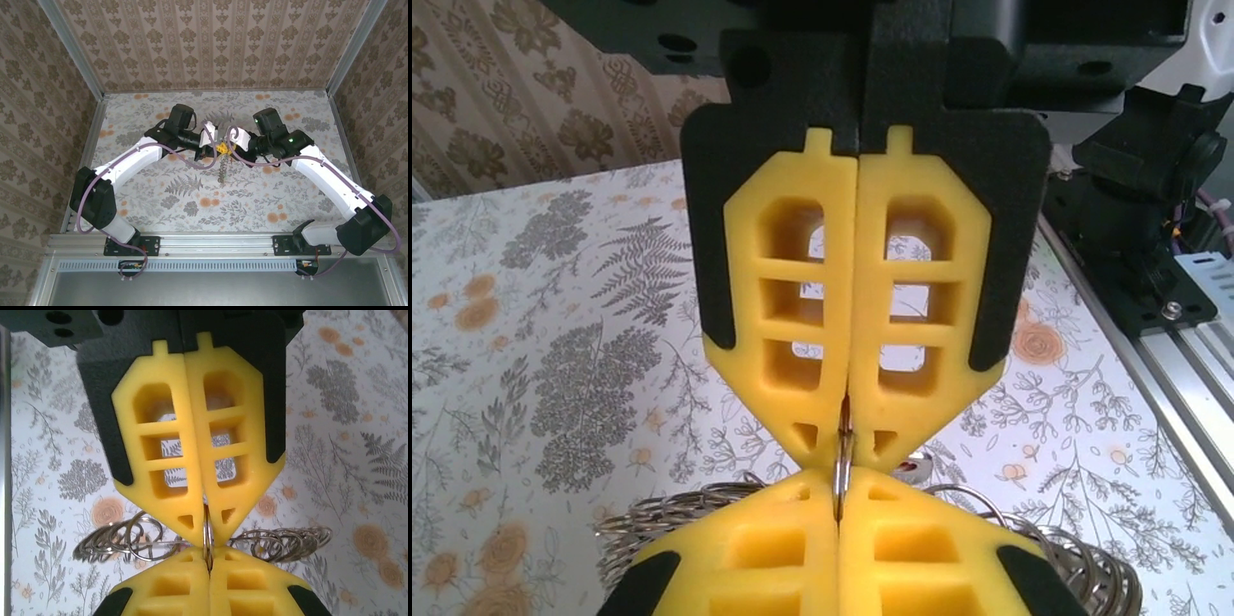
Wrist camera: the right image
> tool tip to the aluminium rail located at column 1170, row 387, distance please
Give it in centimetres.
Roughly 34.6 centimeters
